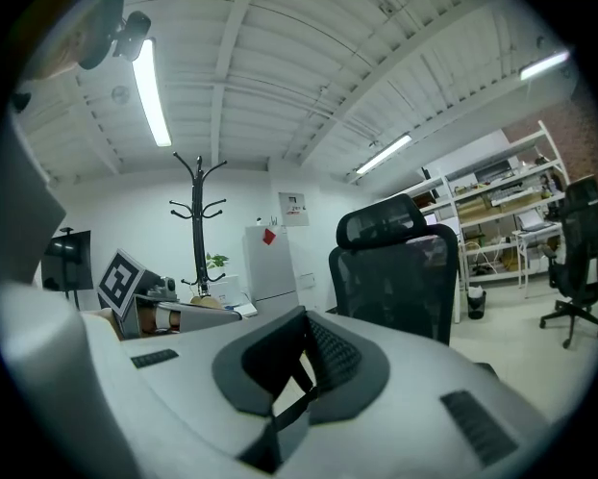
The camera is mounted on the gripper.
Give the depth of the rack at 198,225 relative to the camera. Measure in m. Reply in plain English. Not visible? Then just say 'n/a'. It's about 0.64 m away.
